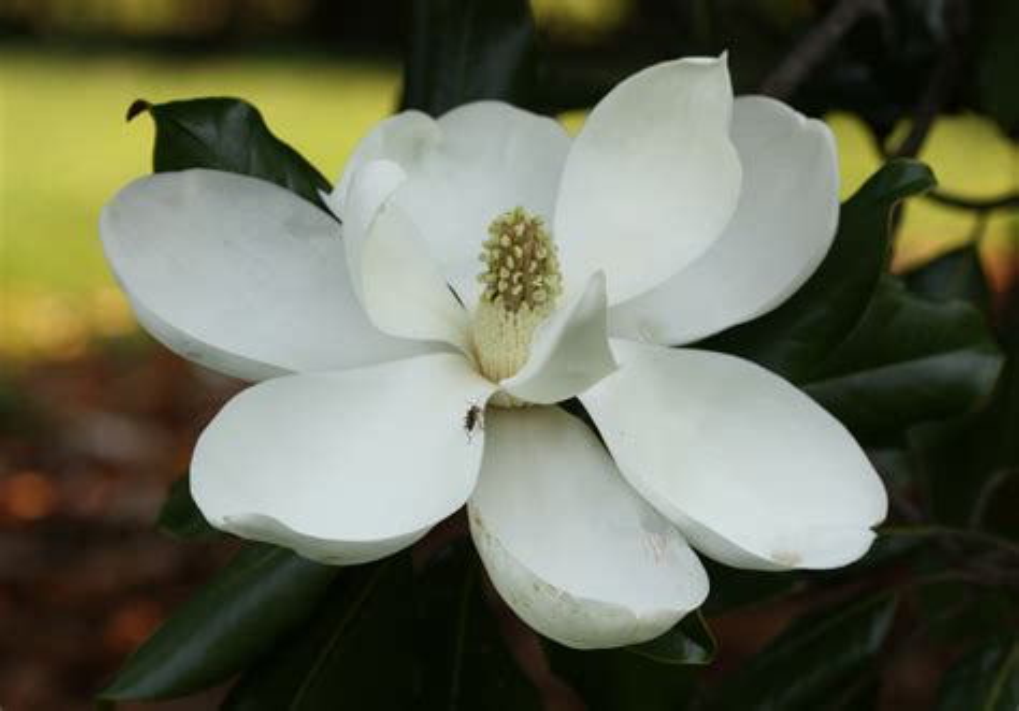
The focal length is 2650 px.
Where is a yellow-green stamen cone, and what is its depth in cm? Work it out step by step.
Location: (514, 291)
Opposite edges: (497, 379), (527, 215)
Span in the image = √((527 - 497)² + (379 - 215)²) = 167 px
Real span ≈ 4.5 cm
Depth = focal length · real span / span in the image = 2650 · 4.5 / 167 = 71.4 cm
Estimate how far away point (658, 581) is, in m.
0.677
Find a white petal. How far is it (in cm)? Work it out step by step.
Location: (241, 273)
Opposite edges: (108, 205), (422, 351)
Span in the image = √((422 - 108)² + (351 - 205)²) = 346 px
Real span ≈ 9.4 cm
Depth = focal length · real span / span in the image = 2650 · 9.4 / 346 = 72.0 cm
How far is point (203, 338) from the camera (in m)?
0.708
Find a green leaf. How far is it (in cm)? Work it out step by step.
Location: (224, 626)
Opposite edges: (104, 699), (317, 563)
Span in the image = √((317 - 104)² + (699 - 563)²) = 253 px
Real span ≈ 7.1 cm
Depth = focal length · real span / span in the image = 2650 · 7.1 / 253 = 74.4 cm
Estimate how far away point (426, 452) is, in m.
0.692
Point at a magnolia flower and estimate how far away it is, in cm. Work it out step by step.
Location: (514, 349)
Opposite edges: (134, 303), (856, 445)
Span in the image = √((856 - 134)² + (445 - 303)²) = 736 px
Real span ≈ 19.8 cm
Depth = focal length · real span / span in the image = 2650 · 19.8 / 736 = 71.3 cm
